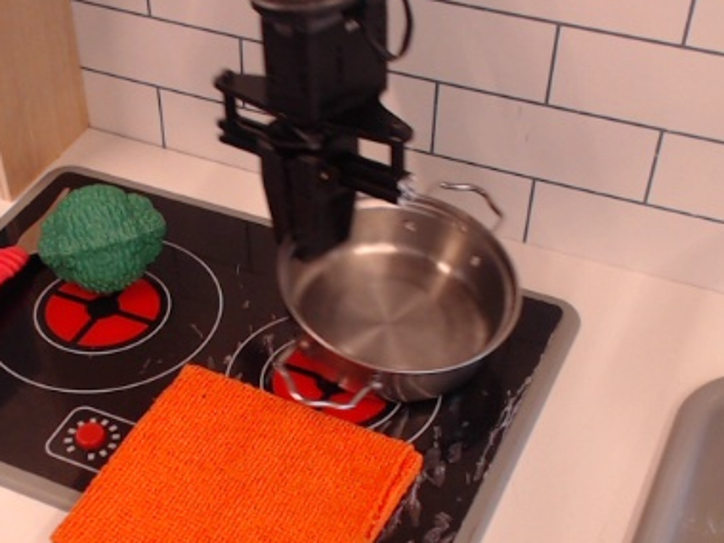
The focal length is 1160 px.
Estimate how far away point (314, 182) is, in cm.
46.6
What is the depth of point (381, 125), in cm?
44.5
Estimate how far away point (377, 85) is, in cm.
47.4
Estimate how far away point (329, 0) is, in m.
0.427
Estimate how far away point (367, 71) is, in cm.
46.6
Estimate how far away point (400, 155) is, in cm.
44.7
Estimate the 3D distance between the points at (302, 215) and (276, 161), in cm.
2.4
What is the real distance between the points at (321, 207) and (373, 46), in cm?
6.6
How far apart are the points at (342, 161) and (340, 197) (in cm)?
3.0
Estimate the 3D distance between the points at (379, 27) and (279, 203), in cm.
8.1
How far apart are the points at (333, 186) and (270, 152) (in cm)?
3.0
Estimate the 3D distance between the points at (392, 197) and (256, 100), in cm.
7.2
